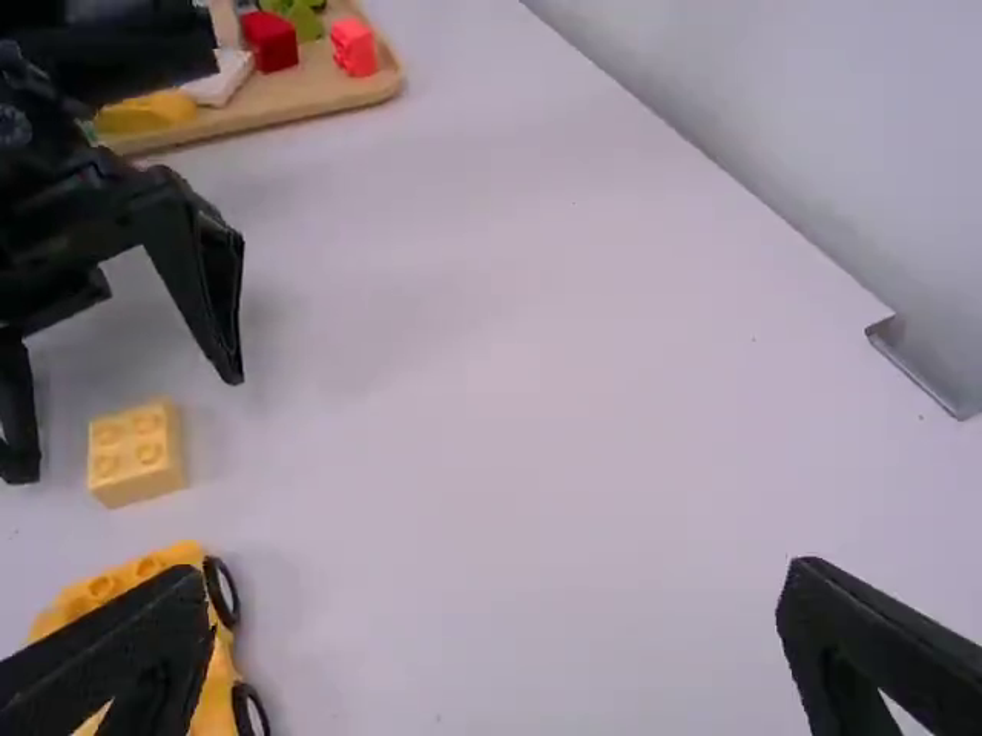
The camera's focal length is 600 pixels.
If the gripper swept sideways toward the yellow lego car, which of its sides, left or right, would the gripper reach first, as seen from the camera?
right
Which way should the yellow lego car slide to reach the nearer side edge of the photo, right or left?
left
